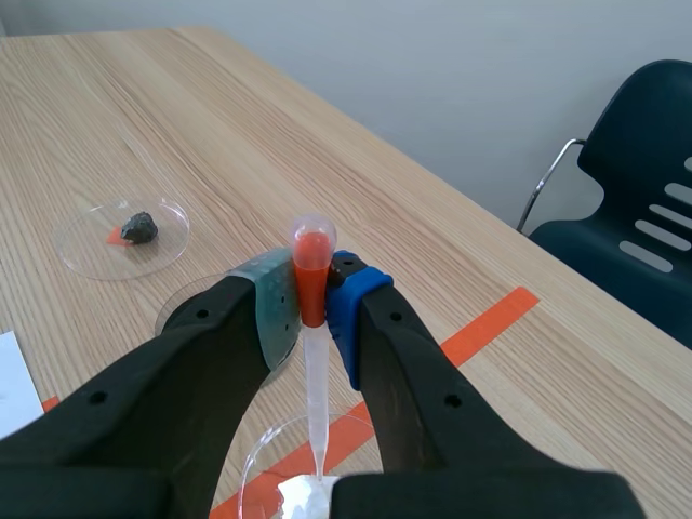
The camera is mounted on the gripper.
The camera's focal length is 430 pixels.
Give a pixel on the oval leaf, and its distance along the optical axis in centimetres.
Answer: The camera can't see the oval leaf from here.
Locate a dropper with one point.
Answer: <315, 390>
Using depth, how far is the point at <134, 293> from the point at <400, 27>?
Answer: ~77.3 centimeters
